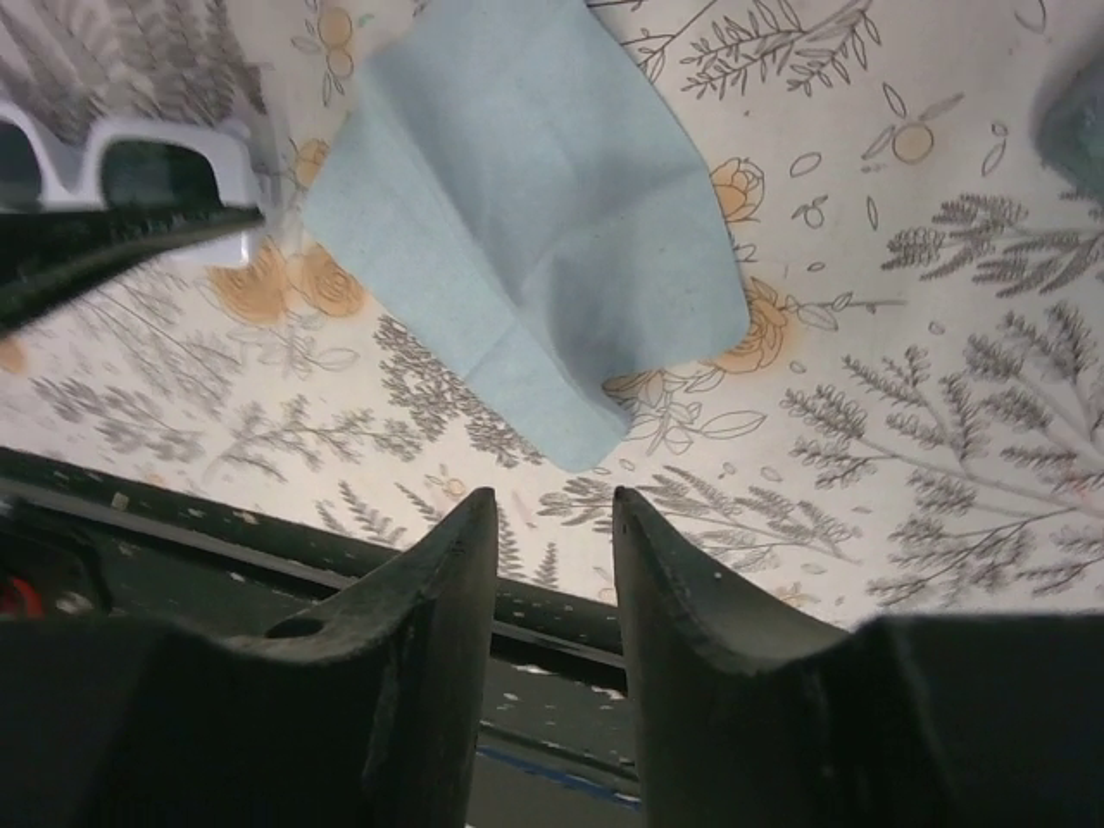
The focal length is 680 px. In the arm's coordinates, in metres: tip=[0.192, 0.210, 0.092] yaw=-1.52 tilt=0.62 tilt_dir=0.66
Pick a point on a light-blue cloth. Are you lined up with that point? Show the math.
Light-blue cloth: pixel (514, 194)
Where the gripper would land, going straight down: (650, 393)
Offset right in the image ≈ -0.044 m
Offset up in the image ≈ 0.062 m
Image right, in the arm's axes = (cos(yaw), sin(yaw)) = (cos(-1.52), sin(-1.52)) = (0.051, -0.999)
Image up, in the arm's axes = (-sin(yaw), cos(yaw)) = (0.999, 0.051)
Move = offset right · image right + offset up · image up = -0.044 · (0.051, -0.999) + 0.062 · (0.999, 0.051) = (0.060, 0.047) m
Goal = tip + move = (0.192, 0.210) + (0.060, 0.047) = (0.252, 0.257) m
Length of the move = √(0.060² + 0.047²) = 0.076 m
Lined up (within 0.02 m)? 0.076 ≥ 0.02, so no
